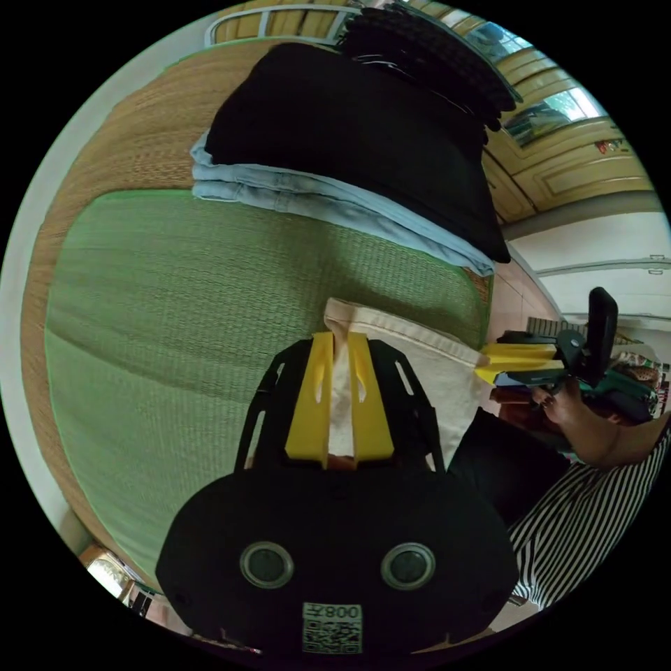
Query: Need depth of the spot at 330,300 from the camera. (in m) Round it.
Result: 0.22 m
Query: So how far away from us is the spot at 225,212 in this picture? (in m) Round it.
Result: 0.18 m
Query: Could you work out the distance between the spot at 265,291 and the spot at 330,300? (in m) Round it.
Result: 0.07 m
